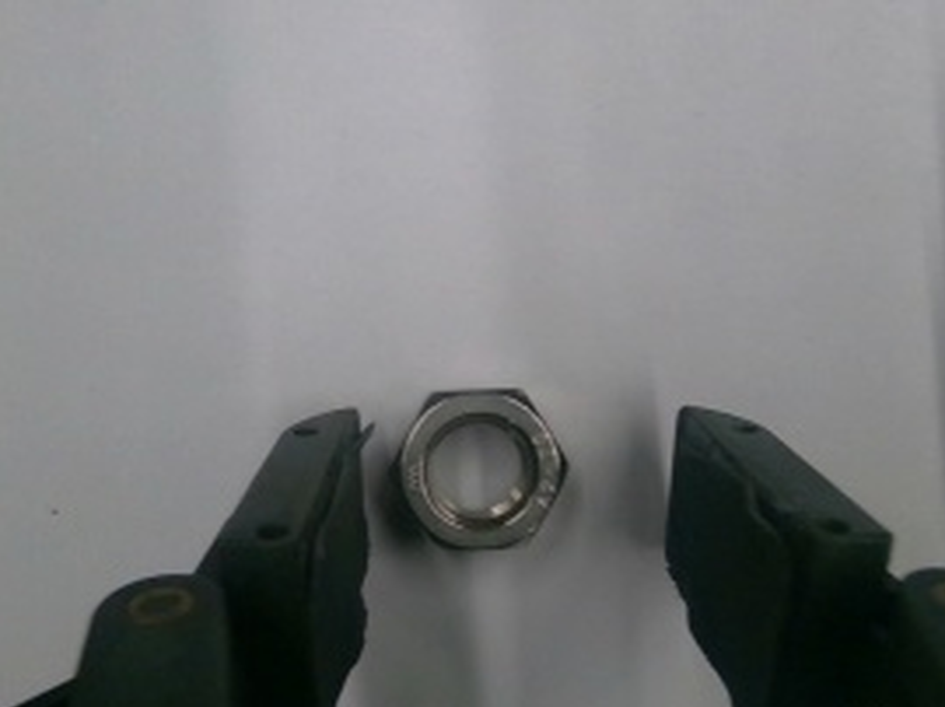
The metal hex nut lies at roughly 10 centimeters from the camera.
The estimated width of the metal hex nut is 2 centimeters.
